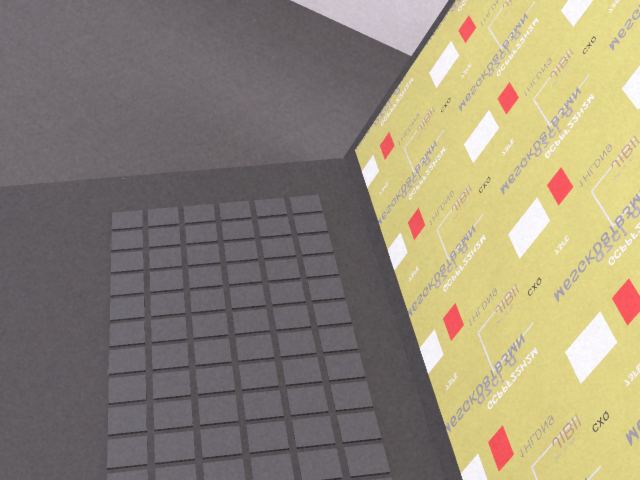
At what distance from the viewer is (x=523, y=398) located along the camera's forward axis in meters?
0.420

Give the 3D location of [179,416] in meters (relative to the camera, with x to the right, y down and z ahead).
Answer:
(-0.059, 0.074, 0.476)

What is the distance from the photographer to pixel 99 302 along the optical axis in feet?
1.780

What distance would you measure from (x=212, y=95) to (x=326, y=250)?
208 millimetres

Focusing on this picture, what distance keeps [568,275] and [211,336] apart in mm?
174

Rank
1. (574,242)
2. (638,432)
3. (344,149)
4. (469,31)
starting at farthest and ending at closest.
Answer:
(344,149)
(469,31)
(574,242)
(638,432)

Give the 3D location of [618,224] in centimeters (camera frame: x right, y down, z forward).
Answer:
(10.7, -0.6, 40.9)

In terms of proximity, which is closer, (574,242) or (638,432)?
(638,432)

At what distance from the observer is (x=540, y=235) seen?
449mm

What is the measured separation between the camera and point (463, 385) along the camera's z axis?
0.458m

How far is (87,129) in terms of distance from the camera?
2.317 feet

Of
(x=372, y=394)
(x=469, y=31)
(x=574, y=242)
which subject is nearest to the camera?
(x=574, y=242)

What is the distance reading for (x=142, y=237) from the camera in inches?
23.04

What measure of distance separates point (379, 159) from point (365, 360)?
141mm

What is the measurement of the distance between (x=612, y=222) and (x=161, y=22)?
0.504 meters

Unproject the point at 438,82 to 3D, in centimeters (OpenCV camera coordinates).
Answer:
(6.0, -8.0, 57.9)

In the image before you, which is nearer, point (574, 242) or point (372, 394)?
point (574, 242)

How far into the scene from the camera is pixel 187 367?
19.81 inches

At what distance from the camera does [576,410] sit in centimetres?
39.2

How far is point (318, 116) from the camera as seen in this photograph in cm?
71.6

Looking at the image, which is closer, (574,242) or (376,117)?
(574,242)

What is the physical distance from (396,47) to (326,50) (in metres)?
0.049

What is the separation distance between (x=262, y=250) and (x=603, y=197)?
0.205 meters
